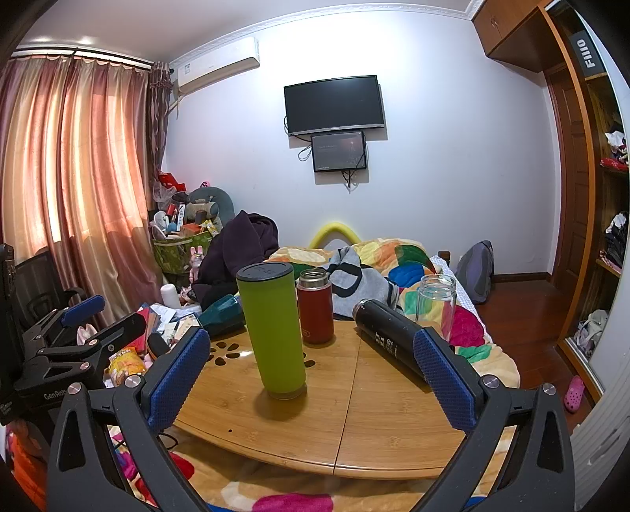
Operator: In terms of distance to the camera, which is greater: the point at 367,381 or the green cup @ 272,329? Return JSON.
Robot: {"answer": "point at 367,381"}
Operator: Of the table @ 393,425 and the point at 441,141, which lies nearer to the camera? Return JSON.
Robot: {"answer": "table @ 393,425"}
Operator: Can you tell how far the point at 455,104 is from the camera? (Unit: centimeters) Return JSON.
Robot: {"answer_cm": 134.1}
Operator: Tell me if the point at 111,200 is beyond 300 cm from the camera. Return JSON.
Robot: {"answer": false}
